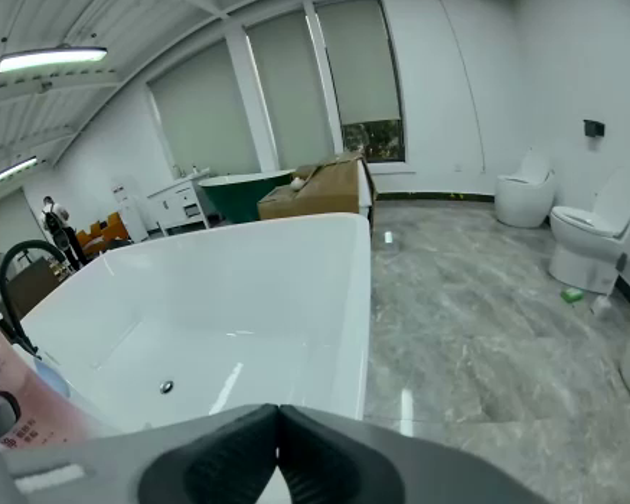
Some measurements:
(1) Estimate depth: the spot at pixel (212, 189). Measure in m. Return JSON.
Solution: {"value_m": 2.49}
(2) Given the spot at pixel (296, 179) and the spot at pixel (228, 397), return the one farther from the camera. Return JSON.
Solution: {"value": "spot at pixel (296, 179)"}
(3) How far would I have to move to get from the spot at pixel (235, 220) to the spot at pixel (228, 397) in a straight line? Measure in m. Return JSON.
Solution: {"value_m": 2.43}
